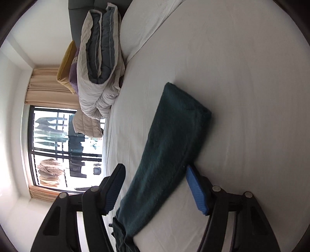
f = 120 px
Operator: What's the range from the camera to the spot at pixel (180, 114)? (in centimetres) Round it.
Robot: Estimated at 14 cm.
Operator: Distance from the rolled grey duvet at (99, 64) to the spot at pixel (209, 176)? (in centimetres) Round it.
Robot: Close to 79 cm.
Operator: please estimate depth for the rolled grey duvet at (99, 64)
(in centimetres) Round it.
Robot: Roughly 59 cm from the viewpoint.
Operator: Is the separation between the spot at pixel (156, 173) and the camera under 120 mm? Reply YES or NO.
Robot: NO.
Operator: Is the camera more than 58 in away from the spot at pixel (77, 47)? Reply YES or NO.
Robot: NO.
